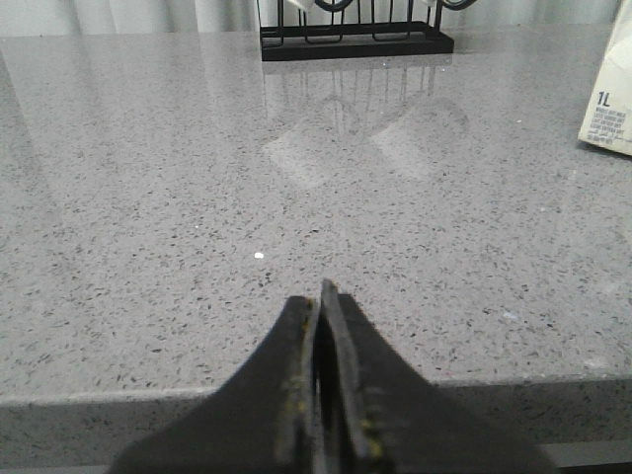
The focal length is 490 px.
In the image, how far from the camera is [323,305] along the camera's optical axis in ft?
0.35

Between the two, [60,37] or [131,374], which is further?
[60,37]

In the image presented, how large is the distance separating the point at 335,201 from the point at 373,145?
0.287 ft

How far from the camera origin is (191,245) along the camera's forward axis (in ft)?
0.79

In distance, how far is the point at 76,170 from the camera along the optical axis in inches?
12.41

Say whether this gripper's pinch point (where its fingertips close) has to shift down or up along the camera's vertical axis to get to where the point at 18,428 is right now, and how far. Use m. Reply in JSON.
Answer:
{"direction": "down", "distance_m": 0.040}

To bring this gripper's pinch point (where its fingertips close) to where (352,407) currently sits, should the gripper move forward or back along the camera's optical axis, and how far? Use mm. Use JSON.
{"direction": "back", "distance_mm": 50}

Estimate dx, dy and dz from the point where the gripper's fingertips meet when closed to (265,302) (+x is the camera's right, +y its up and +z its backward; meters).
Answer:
(-0.021, -0.003, -0.089)

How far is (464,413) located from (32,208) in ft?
0.91

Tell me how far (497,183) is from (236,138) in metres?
0.18

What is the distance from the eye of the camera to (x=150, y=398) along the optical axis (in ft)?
0.55

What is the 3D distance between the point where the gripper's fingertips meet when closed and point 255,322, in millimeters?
83

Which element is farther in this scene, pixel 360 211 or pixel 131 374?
pixel 360 211

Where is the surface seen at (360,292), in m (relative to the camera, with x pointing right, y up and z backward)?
(0.019, -0.033, -0.210)

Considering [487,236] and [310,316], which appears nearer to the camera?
[310,316]

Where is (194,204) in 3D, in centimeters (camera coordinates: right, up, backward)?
(-6.9, 0.7, -27.6)

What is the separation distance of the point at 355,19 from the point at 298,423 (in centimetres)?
71.1

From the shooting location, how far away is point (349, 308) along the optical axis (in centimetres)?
10.4

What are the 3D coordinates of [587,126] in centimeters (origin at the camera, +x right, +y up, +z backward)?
(18.2, 6.1, -33.1)

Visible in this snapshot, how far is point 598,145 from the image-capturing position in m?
0.33

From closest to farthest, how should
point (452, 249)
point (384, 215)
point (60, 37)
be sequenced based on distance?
1. point (452, 249)
2. point (384, 215)
3. point (60, 37)

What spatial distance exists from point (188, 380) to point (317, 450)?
0.06m

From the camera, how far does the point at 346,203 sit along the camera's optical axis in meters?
0.27

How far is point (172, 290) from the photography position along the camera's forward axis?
0.21 m

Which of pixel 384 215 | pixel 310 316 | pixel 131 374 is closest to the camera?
pixel 310 316

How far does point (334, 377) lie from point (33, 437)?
0.14 meters

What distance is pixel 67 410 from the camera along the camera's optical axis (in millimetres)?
167
